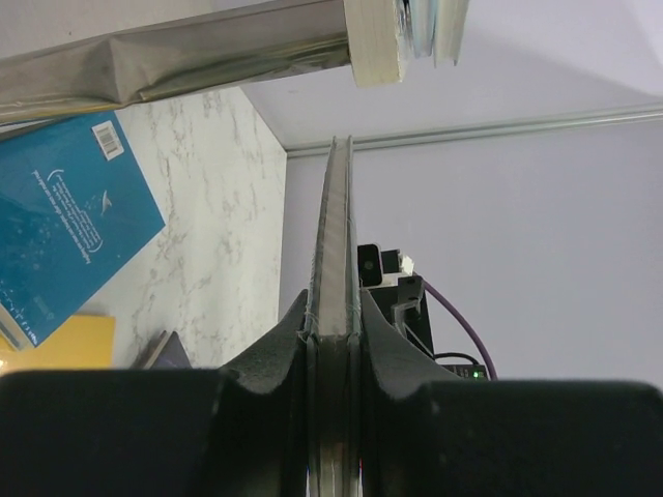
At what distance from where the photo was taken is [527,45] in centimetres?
72.9

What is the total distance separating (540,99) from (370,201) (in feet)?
1.416

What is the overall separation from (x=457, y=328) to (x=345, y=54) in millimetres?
815

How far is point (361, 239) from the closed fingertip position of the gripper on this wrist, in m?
0.832

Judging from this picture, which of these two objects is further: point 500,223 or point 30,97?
point 500,223

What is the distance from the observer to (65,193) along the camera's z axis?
365 mm

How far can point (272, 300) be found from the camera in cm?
90.7

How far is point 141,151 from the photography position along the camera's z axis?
512 millimetres

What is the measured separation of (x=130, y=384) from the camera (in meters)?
0.034

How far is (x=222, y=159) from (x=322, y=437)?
683 millimetres

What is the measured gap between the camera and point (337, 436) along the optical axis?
0.317ft

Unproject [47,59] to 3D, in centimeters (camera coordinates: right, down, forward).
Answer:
(-11.5, -7.5, 15.8)

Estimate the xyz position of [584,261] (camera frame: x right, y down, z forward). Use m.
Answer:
(0.523, 0.025, 0.850)

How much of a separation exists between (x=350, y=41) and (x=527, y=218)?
0.881 metres

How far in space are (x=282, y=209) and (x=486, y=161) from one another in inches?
19.67

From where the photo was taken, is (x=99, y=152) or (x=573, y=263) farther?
(x=573, y=263)

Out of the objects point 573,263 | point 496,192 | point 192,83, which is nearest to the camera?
point 192,83

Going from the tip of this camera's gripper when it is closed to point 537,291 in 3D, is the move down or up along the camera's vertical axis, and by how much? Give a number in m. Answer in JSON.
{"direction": "down", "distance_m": 0.070}

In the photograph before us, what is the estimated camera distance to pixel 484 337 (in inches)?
33.77

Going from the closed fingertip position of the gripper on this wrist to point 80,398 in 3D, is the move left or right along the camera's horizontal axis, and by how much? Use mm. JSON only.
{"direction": "left", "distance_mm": 20}

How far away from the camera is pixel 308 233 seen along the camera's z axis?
1.004 meters

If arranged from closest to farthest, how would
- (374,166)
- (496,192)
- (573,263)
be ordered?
(573,263) → (496,192) → (374,166)

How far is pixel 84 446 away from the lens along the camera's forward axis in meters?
0.031

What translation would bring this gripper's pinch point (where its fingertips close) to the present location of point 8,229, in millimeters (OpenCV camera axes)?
(-253, -34, 162)

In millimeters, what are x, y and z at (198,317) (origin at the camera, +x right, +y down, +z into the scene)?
(-212, 103, 617)

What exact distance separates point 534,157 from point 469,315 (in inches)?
15.51

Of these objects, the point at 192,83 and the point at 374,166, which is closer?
the point at 192,83
